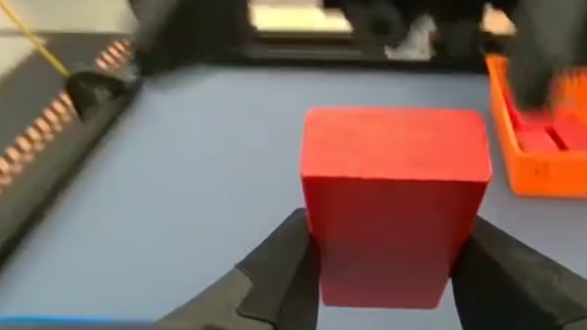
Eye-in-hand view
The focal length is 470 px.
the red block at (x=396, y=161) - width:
31 mm
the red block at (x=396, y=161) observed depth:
81 mm
